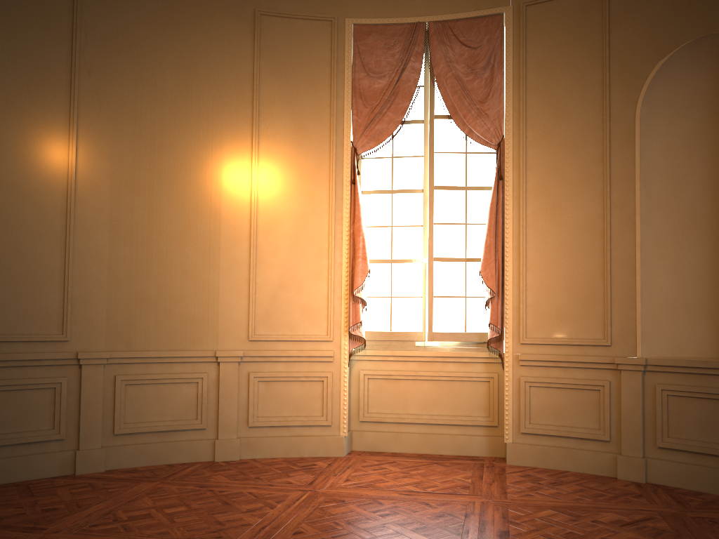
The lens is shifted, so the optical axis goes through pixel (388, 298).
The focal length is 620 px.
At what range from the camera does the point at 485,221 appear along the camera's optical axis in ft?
17.6

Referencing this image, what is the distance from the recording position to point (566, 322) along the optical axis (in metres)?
4.86

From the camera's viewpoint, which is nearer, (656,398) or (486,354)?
(656,398)

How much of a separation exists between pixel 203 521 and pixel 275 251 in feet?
7.92

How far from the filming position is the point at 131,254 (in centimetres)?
483

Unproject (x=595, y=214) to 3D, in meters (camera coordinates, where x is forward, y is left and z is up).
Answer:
(4.78, -1.59, 0.64)

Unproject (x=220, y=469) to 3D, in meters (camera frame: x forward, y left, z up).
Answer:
(4.74, 1.28, -1.30)

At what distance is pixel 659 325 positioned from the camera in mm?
4673

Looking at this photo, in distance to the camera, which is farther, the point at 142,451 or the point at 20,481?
the point at 142,451

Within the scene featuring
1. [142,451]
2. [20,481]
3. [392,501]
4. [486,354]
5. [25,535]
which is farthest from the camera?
[486,354]

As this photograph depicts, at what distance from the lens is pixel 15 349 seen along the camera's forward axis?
4.34m

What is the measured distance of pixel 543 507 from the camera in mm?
3821

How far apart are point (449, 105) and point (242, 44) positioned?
5.96 feet

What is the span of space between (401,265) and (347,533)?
8.91ft

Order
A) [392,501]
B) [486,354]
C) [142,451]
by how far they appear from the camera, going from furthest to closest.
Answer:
[486,354]
[142,451]
[392,501]

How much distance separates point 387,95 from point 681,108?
2327mm

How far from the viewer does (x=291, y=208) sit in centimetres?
529

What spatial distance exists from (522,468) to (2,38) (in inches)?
193

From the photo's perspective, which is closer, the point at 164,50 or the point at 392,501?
the point at 392,501

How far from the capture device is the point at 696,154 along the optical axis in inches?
186

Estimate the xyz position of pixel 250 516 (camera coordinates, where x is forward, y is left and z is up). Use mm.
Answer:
(3584, 794, -1255)

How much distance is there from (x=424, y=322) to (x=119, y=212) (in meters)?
2.62

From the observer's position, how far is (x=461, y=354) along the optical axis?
5339 mm
